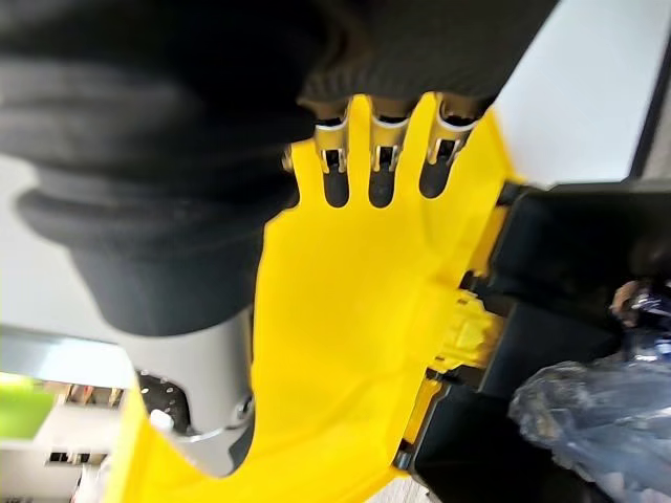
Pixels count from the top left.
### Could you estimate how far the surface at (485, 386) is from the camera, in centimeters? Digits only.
31.2

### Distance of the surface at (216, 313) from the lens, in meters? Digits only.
0.072

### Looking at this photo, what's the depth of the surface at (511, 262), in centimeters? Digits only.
30.8

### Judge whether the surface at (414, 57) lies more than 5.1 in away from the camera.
No

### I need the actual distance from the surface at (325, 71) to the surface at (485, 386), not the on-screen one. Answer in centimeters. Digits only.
33.0

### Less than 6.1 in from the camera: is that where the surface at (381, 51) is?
Yes

